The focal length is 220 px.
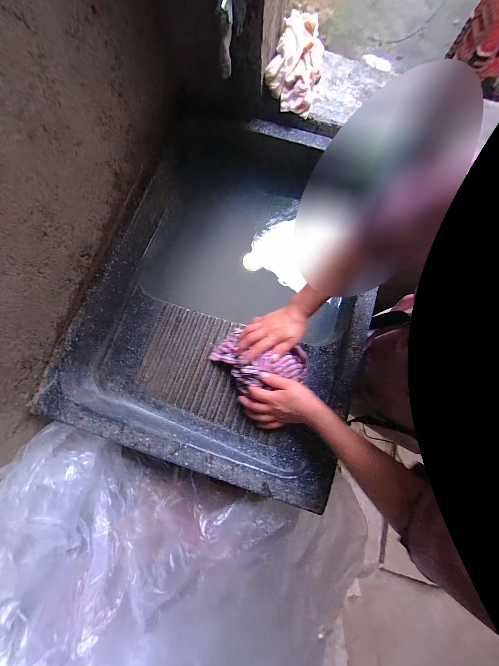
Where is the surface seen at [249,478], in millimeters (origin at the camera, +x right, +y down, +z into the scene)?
(0, 263, 403)

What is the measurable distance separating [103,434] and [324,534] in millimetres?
523

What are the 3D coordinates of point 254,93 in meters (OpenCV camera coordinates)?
(0.010, -0.543, 0.507)

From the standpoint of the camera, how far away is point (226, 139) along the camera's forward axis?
1.878 ft

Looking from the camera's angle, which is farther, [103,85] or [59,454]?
[59,454]

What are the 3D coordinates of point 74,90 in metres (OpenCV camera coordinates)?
(-0.264, -0.364, 0.335)

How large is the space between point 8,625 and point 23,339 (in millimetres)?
408

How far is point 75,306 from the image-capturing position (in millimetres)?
454

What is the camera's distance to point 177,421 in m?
0.476

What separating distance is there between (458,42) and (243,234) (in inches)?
84.64

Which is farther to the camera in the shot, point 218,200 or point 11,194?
point 218,200

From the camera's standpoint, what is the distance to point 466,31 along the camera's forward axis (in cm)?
135.1

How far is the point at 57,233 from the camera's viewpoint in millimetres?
383

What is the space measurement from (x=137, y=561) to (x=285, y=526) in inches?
10.69

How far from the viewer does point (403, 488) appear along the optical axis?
28.2cm

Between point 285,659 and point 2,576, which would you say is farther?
point 285,659

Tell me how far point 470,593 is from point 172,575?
415mm

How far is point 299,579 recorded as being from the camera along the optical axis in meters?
0.411

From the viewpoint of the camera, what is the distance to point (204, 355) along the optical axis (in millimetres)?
505

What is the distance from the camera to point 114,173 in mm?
453

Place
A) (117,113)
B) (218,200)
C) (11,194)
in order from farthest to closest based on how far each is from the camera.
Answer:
(218,200)
(117,113)
(11,194)

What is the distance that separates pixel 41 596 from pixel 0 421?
28.9 centimetres

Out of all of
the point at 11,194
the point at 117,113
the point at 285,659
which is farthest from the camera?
the point at 117,113
